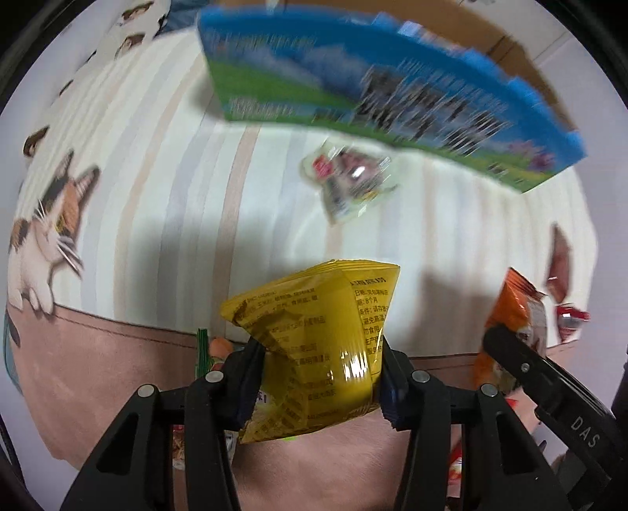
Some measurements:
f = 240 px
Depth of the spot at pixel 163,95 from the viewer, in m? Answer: Approx. 0.162 m.
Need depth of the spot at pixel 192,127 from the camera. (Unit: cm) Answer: Approx. 16.9 cm.
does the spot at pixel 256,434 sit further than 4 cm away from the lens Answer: Yes.
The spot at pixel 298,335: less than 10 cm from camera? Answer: Yes.
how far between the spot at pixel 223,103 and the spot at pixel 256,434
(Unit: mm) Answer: Approx. 251 mm.
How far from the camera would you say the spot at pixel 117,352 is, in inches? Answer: Approx. 6.0 in.
